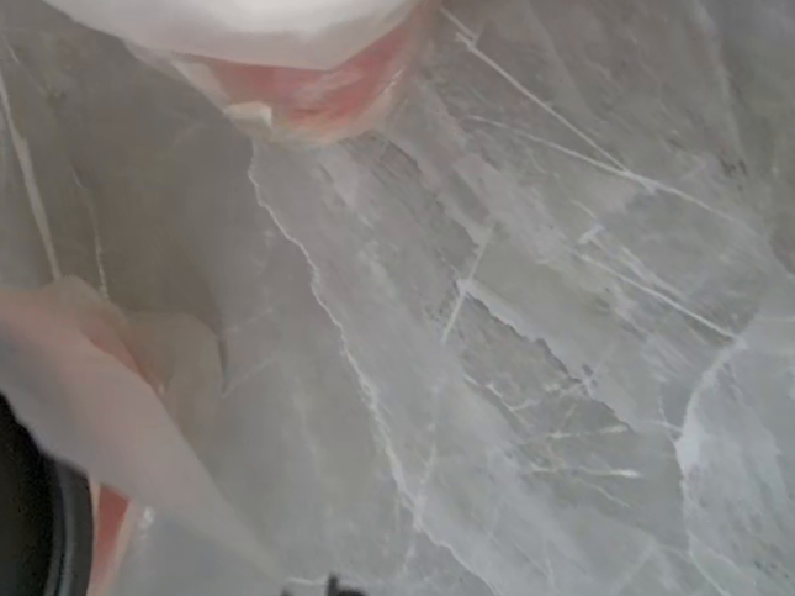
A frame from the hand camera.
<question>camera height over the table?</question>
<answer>33.6 cm.</answer>
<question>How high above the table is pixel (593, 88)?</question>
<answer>0.0 cm.</answer>
